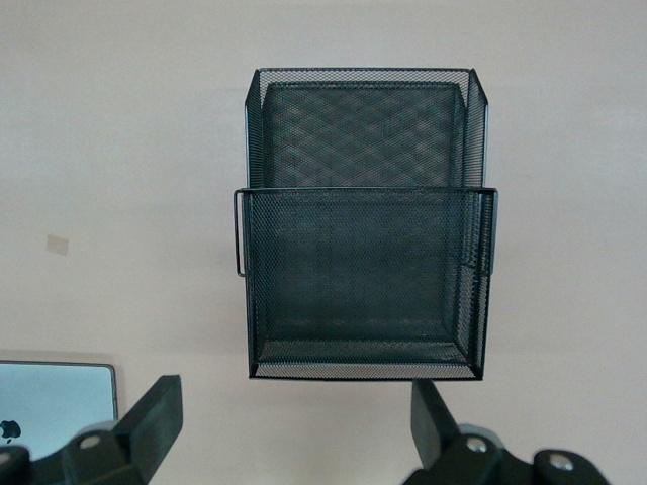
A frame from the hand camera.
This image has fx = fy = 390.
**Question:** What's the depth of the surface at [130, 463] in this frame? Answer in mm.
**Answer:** 112 mm.

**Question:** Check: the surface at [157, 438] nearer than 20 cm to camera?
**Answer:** Yep.

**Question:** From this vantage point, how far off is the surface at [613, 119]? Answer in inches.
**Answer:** 20.0 in.

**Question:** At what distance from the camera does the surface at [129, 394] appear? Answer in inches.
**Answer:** 22.9 in.

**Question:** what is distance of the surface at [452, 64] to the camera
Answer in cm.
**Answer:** 50.1 cm.

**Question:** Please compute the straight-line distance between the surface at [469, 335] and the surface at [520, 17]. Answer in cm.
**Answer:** 40.4 cm.

